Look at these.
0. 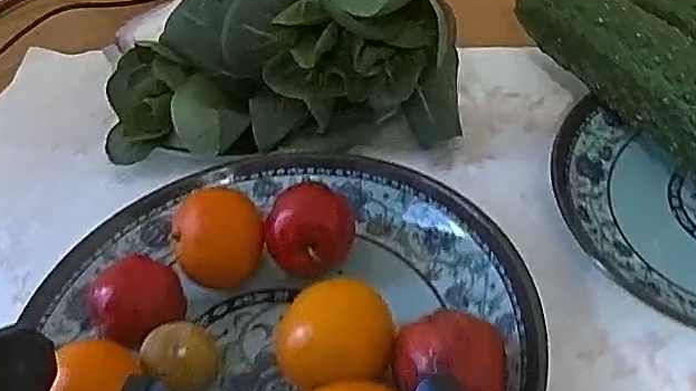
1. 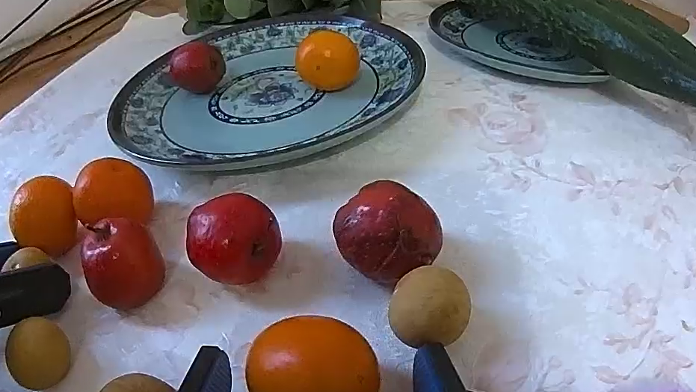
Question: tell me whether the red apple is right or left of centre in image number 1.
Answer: left

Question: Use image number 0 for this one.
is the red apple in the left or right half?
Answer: right

